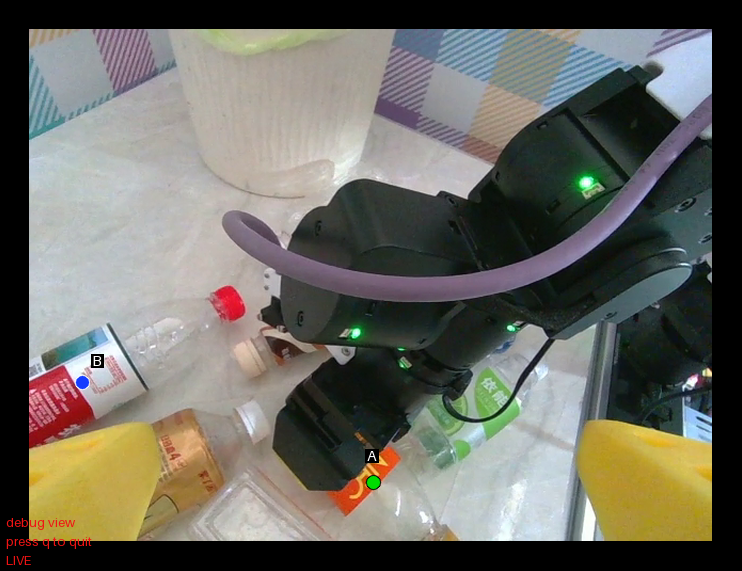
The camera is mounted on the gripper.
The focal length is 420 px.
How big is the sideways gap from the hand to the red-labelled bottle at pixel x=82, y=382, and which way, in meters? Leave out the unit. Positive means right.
-0.197

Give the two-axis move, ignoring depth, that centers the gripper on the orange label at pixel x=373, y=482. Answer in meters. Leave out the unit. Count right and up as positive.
[0.005, -0.172]

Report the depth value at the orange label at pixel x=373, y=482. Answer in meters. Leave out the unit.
0.284

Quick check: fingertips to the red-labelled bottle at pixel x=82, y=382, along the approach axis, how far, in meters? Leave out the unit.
0.163

